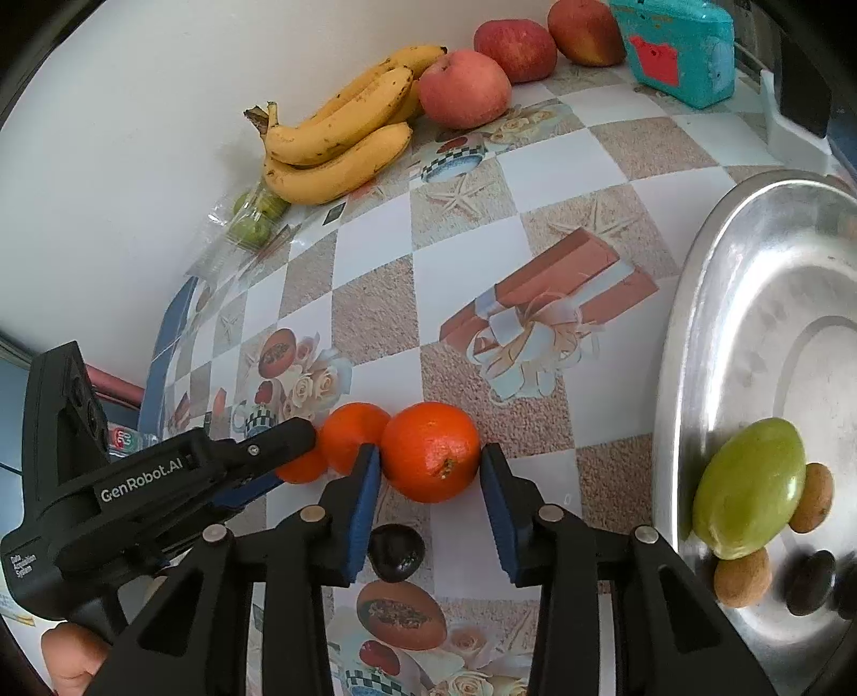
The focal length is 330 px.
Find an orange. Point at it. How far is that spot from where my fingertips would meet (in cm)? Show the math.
Where the fingertips would meet: pixel (429, 458), depth ≈ 12.9 cm
Orange: pixel (429, 445), depth ≈ 11.1 cm
Forward = object depth − fingertip depth = 11.1 − 12.9 = -1.8 cm
Right of the fingertips ≈ 0.0 cm
Down from the fingertips ≈ -1.0 cm
Total distance = √(forward² + right² + down²) = √((-1.8)² + 0.0² + (-1.0)²) = 2.1 cm
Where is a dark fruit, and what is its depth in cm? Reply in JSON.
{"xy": [397, 549], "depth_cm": 12.1}
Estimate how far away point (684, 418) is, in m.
0.076
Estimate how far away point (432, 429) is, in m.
0.115
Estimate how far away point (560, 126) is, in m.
0.163
